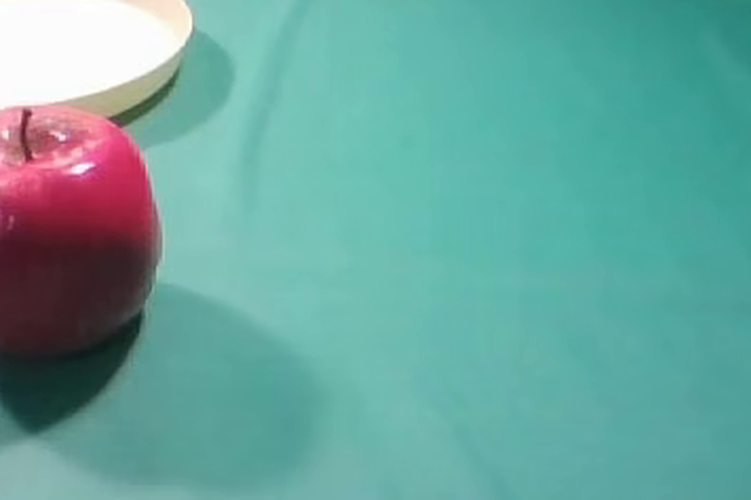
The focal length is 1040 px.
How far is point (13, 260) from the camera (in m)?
0.304
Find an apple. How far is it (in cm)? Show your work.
Position in the image: (32, 209)
Opposite edges: (33, 108), (33, 353)
Apparent size = 353 − 108 = 245 px
Actual size ≈ 7.8 cm
Distance from the camera = focal length × actual size ÷ apparent size = 1040 × 7.8 ÷ 245 = 33.1 cm
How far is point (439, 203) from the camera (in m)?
0.437
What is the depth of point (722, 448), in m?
0.330
